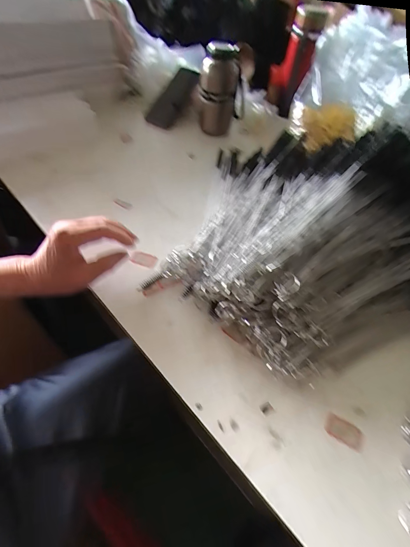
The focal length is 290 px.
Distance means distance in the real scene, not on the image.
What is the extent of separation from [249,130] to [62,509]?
74.6 centimetres

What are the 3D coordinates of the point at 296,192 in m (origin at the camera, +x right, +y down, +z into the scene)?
(0.124, -0.110, 0.388)

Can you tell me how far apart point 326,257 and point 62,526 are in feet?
1.431

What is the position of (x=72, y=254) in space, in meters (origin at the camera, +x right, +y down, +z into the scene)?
(-0.156, -0.023, 0.337)

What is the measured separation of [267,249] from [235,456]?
0.745ft

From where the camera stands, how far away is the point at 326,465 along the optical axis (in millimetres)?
290

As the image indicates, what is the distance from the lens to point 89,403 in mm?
436

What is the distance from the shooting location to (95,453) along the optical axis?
38.8 centimetres

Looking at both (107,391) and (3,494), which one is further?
(107,391)

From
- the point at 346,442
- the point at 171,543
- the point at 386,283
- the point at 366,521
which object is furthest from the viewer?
the point at 171,543

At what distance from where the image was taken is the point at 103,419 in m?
0.422

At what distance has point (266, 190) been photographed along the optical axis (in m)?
0.433

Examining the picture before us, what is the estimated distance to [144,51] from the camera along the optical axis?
0.712 m

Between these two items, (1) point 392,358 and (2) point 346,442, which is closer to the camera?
(2) point 346,442

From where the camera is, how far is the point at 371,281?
0.348 metres

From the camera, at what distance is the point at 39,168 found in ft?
1.800

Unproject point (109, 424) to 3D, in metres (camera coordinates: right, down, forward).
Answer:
(-0.139, 0.220, 0.417)

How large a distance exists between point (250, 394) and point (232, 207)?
26.5 cm

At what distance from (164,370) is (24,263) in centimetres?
21.4

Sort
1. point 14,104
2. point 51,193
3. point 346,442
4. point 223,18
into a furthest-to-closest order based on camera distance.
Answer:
point 223,18
point 14,104
point 51,193
point 346,442

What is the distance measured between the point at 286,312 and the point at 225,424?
0.457 ft

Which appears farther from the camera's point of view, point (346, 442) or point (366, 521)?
point (346, 442)

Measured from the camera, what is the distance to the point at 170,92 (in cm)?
64.0
